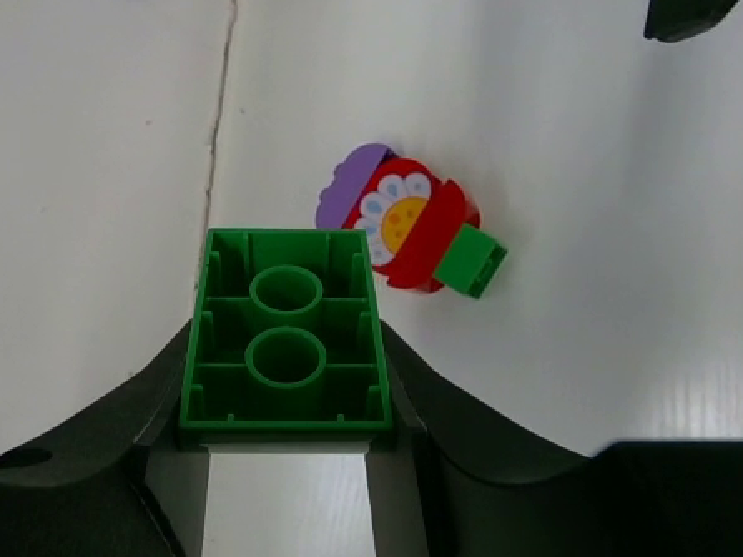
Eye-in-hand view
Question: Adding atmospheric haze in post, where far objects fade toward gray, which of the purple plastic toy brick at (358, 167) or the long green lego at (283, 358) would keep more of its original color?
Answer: the long green lego

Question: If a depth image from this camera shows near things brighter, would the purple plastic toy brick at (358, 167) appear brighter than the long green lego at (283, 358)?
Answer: no

